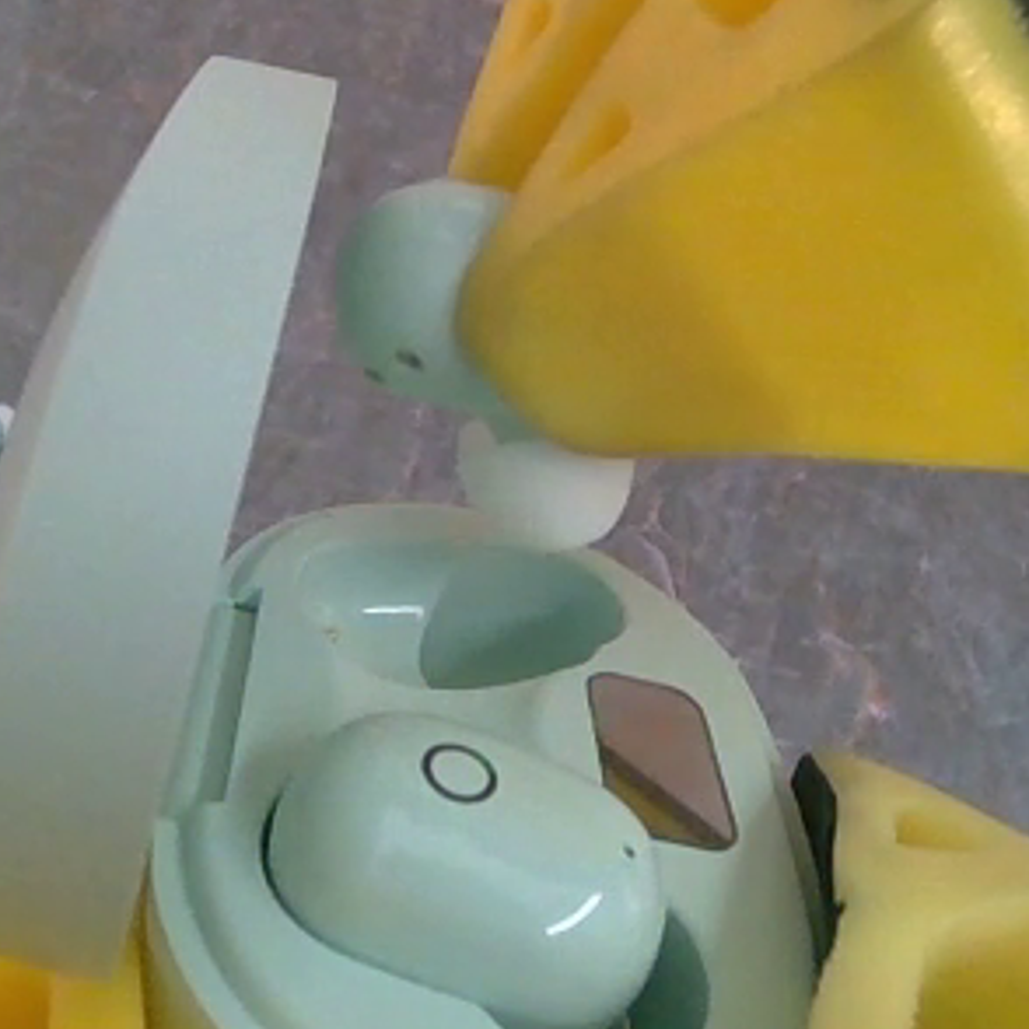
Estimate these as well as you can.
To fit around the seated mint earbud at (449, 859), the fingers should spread 1.3 cm.
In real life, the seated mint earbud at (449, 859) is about 2.1 cm long.
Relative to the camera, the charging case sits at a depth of 5.2 cm.
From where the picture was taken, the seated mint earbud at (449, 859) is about 6.8 cm away.
